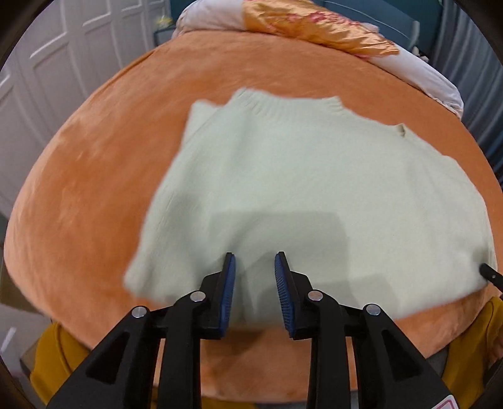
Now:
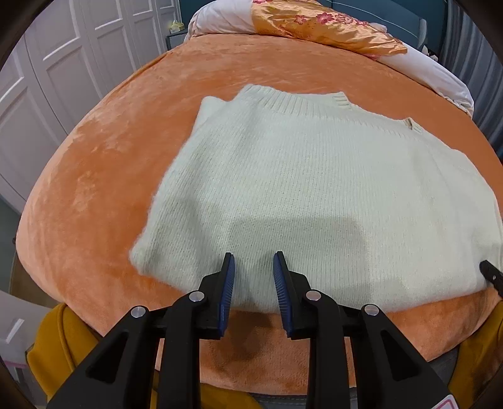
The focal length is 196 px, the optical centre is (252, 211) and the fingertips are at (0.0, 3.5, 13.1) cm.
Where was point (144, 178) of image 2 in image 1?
[133, 189]
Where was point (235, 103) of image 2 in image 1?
[228, 109]
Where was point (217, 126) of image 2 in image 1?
[212, 134]
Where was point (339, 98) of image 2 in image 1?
[333, 104]
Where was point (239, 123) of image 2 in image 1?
[234, 132]
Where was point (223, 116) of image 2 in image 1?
[217, 124]
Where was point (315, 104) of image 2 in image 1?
[309, 110]
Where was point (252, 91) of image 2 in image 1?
[245, 96]
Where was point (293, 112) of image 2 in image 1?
[288, 119]
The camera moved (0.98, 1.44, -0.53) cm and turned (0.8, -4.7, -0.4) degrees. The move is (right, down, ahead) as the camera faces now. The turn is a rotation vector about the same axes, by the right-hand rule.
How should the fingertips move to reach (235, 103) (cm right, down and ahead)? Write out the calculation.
Match in image 1: (228, 109)
Lens distortion: large, but it mostly cancels out here
Corrected for the turn = (228, 109) rotated by (-0.8, 4.7, 0.4) degrees = (245, 113)
Disparity in x = 245 − 235 = 10 px
Pixels from centre = 245 − 252 = -7 px
Depth = (focal length × move right − pixels from centre × move ahead) / disparity = (196 × 0.98 − (-7) × (-0.53)) / 10 = (192.08 − 3.71) / 10 = 188.37 / 10 = 18.8 cm
Right of the camera ≈ -1.8 cm
Down from the camera ≈ -11.6 cm
Offset = (right, down, depth) − fingertips = (-1.8, -11.6, 18.8) − (0.0, 3.5, 13.1) = (-1.8, -15.1, 5.7) cm
Between the fingers? no
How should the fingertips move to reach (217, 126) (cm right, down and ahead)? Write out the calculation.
Match in image 1: (212, 134)
Lens distortion: too large to triangulate
Depth ≈ 15.7 cm
Right of the camera ≈ -3.0 cm
Down from the camera ≈ -7.4 cm
Offset = (right, down, depth) − fingertips = (-3.0, -7.4, 15.7) − (0.0, 3.5, 13.1) = (-3.0, -10.9, 2.6) cm
Between the fingers? no
